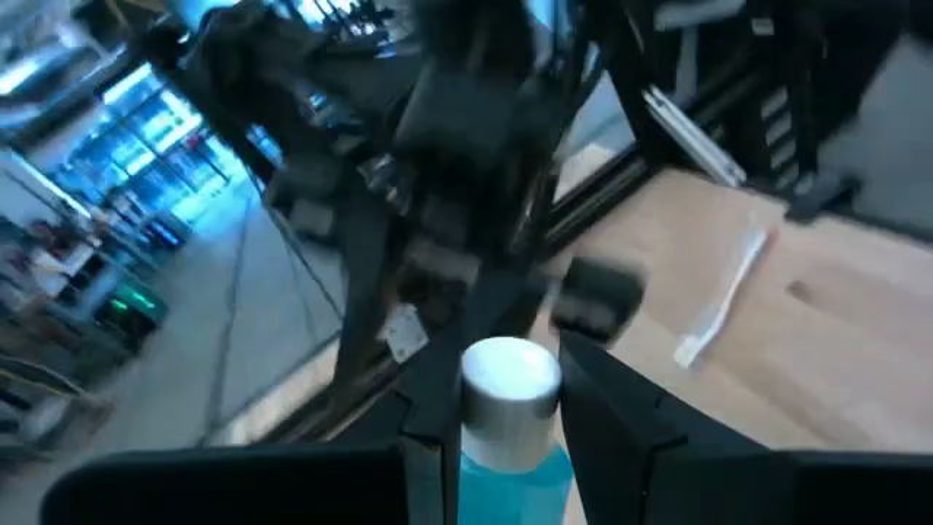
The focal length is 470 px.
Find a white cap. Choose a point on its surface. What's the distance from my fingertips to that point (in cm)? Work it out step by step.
Where the fingertips would meet: pixel (514, 349), depth ≈ 11.0 cm
White cap: pixel (510, 366), depth ≈ 9.4 cm
Ahead = object depth − fingertip depth = 9.4 − 11.0 = -1.6 cm
Right of the fingertips ≈ -0.2 cm
Down from the fingertips ≈ 0.1 cm
Distance = √(ahead² + right² + down²) = √((-1.6)² + (-0.2)² + 0.1²) = 1.6 cm
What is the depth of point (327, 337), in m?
2.445
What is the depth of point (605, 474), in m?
0.077
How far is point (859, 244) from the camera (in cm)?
40.5
